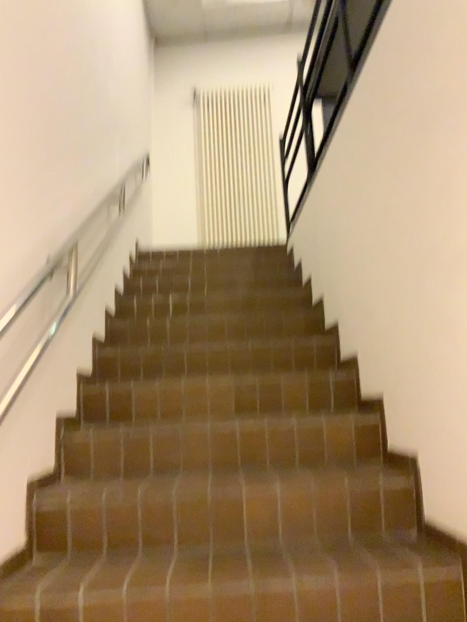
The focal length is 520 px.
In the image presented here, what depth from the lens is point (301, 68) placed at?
2.85 m

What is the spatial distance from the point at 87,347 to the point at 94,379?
15 centimetres

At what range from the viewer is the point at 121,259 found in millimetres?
3785

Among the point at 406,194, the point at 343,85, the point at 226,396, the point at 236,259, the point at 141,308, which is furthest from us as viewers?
the point at 236,259

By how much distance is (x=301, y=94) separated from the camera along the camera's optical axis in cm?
292

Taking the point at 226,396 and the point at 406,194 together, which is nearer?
the point at 406,194

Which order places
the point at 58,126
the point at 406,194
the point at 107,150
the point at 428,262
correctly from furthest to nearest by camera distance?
1. the point at 107,150
2. the point at 58,126
3. the point at 406,194
4. the point at 428,262

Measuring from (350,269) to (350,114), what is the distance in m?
0.65

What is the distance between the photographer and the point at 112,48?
338cm

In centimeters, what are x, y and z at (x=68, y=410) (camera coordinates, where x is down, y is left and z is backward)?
(42, 64, -204)

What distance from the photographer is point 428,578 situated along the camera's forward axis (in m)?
1.40

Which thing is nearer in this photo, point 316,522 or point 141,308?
point 316,522

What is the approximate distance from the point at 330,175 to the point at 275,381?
1.02 meters

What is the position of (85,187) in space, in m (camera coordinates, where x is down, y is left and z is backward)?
(-0.56, 0.70, -2.49)

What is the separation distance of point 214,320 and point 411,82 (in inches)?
74.3

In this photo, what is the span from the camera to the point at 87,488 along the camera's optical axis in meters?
1.72

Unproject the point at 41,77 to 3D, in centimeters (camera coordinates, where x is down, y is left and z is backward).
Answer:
(-80, 68, -185)

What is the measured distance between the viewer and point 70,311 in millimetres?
2145

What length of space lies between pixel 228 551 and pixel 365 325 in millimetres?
981

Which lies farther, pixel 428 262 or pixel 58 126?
pixel 58 126

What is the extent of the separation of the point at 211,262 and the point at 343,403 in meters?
2.35

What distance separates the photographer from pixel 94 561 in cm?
154

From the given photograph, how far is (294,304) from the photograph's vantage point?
3.34 metres
